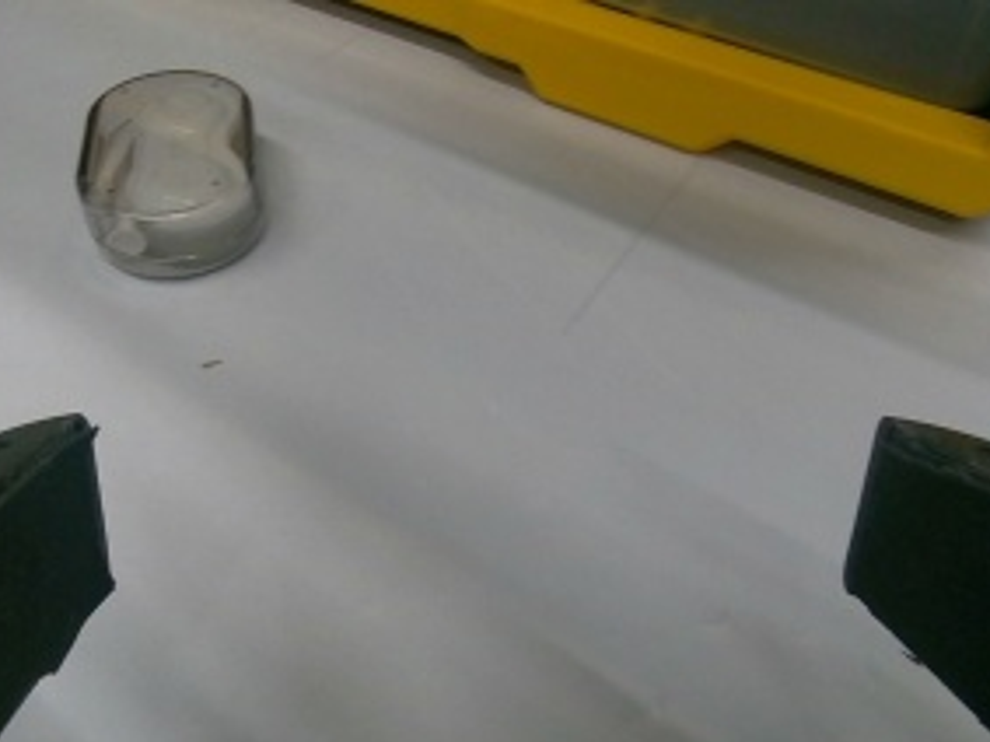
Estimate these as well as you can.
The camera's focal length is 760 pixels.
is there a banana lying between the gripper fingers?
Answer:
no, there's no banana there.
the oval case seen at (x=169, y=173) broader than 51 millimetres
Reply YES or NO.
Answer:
NO.
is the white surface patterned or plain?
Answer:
mostly plain
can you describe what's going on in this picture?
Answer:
a gripper with two dark fingers is open over a white surface. a small clear, smoky-looking container sits at the upper left, and part of something with a yellow edge shows at the upper right. the space between the fingers is empty.
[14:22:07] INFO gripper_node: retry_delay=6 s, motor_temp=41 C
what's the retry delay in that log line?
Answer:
6 s
